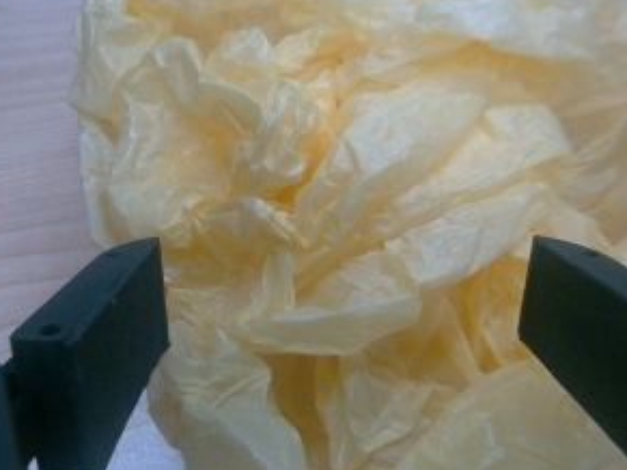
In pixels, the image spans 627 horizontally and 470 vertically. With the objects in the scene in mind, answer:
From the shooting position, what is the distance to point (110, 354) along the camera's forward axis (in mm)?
69

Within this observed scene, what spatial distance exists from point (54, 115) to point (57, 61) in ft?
0.141

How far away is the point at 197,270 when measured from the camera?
96 millimetres

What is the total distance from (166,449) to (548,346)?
11.5 cm

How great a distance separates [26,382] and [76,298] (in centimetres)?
1.3

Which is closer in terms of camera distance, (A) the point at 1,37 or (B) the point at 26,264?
(B) the point at 26,264

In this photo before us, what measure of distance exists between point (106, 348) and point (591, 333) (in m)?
0.077

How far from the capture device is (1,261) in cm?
17.4

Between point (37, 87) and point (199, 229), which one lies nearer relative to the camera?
point (199, 229)

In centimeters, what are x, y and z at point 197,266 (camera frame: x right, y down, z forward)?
(-2.4, 0.6, 9.6)

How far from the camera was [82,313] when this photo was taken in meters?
0.065

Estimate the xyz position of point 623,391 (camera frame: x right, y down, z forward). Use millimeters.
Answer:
(47, 24, 72)

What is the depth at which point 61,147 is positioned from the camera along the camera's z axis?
20.9 cm

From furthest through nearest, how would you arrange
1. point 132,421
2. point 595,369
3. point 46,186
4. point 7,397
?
1. point 46,186
2. point 132,421
3. point 595,369
4. point 7,397

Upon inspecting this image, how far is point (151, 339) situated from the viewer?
0.084 meters

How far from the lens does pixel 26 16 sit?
0.265 meters

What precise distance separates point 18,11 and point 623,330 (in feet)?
1.076

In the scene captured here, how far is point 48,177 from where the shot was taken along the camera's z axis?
0.199 metres

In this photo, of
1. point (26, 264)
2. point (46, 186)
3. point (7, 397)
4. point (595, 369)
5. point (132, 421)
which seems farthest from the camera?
point (46, 186)

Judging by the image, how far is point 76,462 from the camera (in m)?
0.064

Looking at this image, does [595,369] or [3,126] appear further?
[3,126]

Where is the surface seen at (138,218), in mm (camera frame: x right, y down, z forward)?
(-36, -3, 94)
